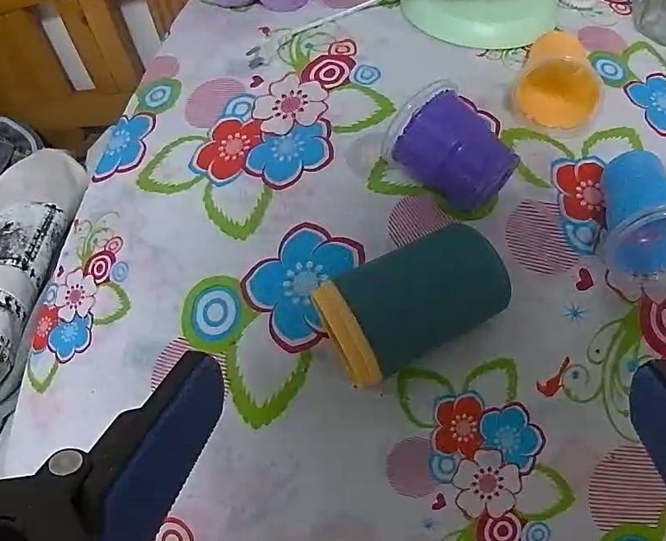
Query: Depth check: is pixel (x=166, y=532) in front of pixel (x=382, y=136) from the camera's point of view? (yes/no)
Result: Yes.
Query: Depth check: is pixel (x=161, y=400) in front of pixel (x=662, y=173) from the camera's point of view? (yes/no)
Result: Yes.
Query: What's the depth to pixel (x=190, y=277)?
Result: Approximately 0.37 m.
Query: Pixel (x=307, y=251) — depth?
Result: Approximately 0.37 m.
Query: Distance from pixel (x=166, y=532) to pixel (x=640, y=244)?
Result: Approximately 0.39 m.
